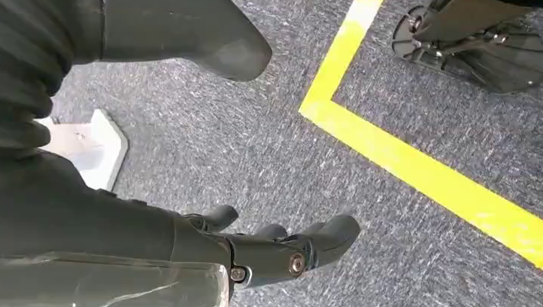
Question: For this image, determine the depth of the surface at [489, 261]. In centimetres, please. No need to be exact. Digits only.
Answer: 50

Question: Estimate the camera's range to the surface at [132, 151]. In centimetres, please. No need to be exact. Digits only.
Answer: 113

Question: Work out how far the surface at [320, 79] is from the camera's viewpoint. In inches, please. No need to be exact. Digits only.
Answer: 28

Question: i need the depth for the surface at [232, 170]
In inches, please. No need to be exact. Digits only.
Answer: 33

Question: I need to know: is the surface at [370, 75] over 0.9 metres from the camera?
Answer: No.

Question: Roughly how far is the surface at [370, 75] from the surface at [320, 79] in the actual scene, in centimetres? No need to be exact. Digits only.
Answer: 11

